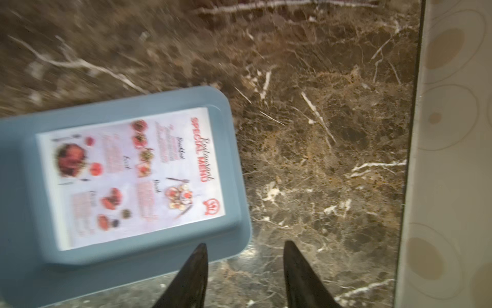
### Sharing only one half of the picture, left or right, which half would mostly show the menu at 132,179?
left

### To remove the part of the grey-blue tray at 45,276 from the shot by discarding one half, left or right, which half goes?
left

